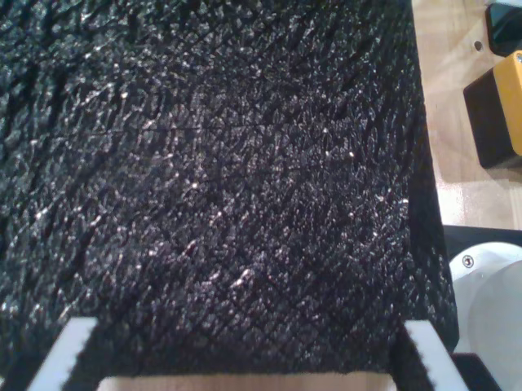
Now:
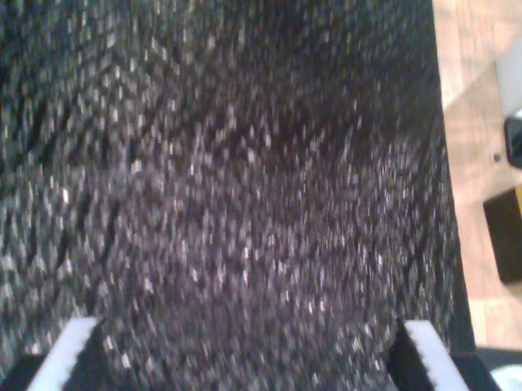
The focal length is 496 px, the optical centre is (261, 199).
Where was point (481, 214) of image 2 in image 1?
[461, 101]
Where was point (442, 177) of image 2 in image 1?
[406, 48]
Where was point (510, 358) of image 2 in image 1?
[488, 236]
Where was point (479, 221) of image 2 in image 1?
[459, 108]
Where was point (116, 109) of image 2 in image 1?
out of view
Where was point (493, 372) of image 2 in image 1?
[470, 249]
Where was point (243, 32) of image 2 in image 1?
out of view
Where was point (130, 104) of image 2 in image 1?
out of view
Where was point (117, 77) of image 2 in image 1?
out of view
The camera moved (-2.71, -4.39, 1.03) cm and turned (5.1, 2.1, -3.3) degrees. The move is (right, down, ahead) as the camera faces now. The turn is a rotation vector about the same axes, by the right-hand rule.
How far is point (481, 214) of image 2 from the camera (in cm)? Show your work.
Same point in image 1: (461, 101)
Lens distortion: small
Without the rotation = (461, 101) rotated by (-5.1, -2.1, 3.3) degrees = (442, 158)
Shift in y = 158 − 214 = -56 px
Pixels from centre = 158 − 199 = -41 px
Depth = (focal length × move down − pixels from centre × move ahead) / shift = (496 × (-4.39) − (-41) × 1.03) / (-56) = (-2177.44 − (-42.23)) / (-56) = -2135.21 / (-56) = 38.1 cm
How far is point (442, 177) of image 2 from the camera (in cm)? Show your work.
Same point in image 1: (406, 48)
Lens distortion: small
Without the rotation = (406, 48) rotated by (-5.1, -2.1, 3.3) degrees = (390, 104)
Shift in y = 104 − 177 = -73 px
Pixels from centre = 104 − 199 = -95 px
Depth = (focal length × move down − pixels from centre × move ahead) / shift = (496 × (-4.39) − (-95) × 1.03) / (-73) = (-2177.44 − (-97.85)) / (-73) = -2079.59 / (-73) = 28.5 cm
